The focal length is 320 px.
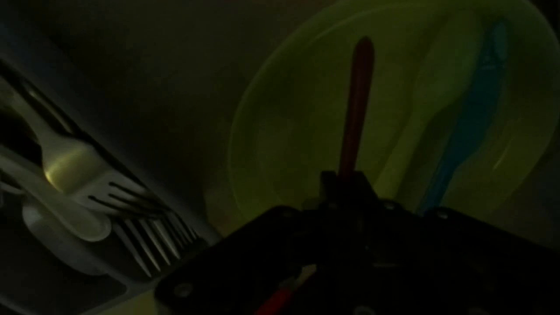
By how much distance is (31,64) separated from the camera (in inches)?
4.29

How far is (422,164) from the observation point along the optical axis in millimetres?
193

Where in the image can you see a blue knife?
(477, 111)

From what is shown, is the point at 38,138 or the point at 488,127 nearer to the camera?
the point at 38,138

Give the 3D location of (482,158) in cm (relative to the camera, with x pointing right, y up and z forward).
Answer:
(12.2, 0.0, 19.6)

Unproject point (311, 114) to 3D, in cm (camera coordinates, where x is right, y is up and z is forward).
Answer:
(1.6, 2.4, 17.7)

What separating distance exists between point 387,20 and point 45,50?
14.6 centimetres

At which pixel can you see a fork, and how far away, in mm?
(83, 170), 133 mm

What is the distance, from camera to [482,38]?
0.16m

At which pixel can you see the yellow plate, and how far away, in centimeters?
(271, 144), 18.5 centimeters

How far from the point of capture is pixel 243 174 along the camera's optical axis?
7.45 inches

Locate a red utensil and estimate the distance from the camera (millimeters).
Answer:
(356,100), 142 millimeters

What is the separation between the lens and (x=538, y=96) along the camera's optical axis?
174 mm

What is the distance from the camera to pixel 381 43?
0.16 m

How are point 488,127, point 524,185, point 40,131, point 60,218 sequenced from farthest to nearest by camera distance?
point 524,185 → point 488,127 → point 60,218 → point 40,131

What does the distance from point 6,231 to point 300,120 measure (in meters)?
0.18

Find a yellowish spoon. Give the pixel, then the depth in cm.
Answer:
(446,74), 16.4 cm

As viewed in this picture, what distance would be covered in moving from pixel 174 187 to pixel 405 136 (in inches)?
5.04

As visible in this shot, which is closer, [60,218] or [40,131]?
[40,131]

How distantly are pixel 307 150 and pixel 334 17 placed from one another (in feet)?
0.24

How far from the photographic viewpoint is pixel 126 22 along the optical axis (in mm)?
142

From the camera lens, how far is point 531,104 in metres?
0.18

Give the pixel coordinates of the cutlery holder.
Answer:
[114, 142]
